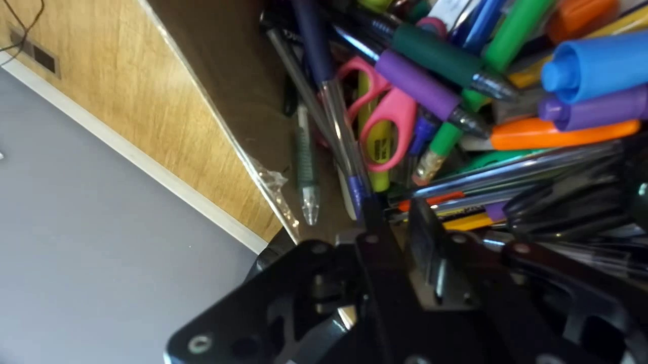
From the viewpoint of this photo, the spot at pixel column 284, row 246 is 1.34m away.
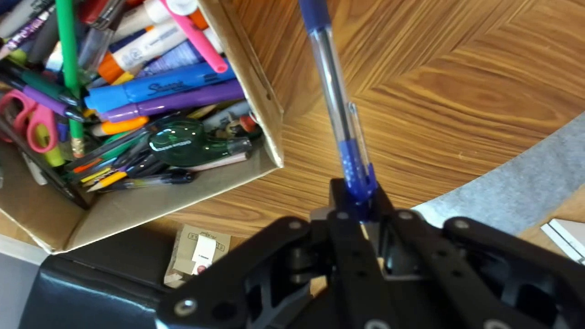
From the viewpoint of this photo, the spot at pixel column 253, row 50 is 0.32m away.
